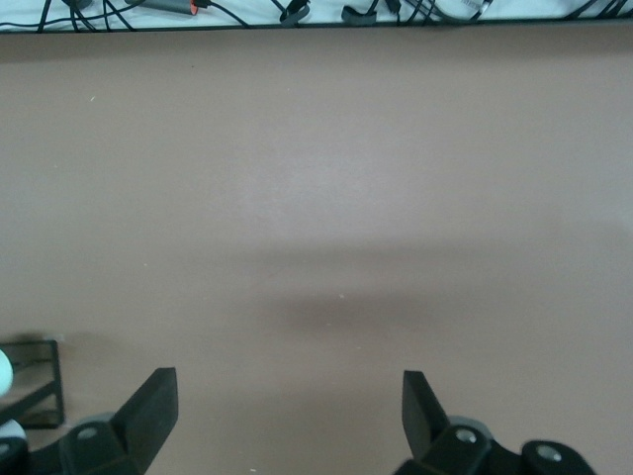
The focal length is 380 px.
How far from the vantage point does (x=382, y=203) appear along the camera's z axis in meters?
0.54

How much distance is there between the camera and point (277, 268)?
0.55m

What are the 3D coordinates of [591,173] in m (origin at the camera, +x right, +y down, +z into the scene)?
(0.378, -0.091, 0.526)

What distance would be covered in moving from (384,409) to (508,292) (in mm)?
247

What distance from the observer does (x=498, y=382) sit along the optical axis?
551mm

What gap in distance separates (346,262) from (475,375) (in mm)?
249

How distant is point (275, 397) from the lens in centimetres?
56.2

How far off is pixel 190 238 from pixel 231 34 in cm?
29.1

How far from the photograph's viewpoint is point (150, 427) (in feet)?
0.41

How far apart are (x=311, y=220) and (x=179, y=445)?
39.4cm

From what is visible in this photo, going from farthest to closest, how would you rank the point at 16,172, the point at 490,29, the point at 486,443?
1. the point at 16,172
2. the point at 490,29
3. the point at 486,443

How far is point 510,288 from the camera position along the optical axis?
0.54m

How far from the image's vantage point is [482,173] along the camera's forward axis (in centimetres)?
53.0

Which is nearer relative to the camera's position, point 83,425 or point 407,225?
point 83,425

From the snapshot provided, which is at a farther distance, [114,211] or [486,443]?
[114,211]

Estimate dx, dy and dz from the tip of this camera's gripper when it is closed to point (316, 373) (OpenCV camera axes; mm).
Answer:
(8, 137, 394)

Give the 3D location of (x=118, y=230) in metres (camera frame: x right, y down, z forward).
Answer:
(-0.290, -0.013, 0.550)

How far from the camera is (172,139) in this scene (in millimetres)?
538

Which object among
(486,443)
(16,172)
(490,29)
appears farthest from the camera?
(16,172)

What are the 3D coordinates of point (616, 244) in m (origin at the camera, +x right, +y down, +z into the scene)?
(0.418, 0.008, 0.532)

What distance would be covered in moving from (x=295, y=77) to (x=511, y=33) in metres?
0.30

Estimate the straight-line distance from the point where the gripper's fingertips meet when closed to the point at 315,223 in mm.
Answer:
387

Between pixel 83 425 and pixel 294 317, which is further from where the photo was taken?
pixel 294 317

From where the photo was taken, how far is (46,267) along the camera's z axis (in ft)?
1.83

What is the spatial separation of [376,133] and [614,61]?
13.15 inches

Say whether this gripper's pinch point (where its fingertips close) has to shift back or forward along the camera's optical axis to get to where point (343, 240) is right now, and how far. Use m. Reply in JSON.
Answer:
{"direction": "forward", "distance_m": 0.378}

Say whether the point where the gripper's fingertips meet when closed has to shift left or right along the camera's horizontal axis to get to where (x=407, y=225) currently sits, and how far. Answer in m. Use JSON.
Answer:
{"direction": "right", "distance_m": 0.136}
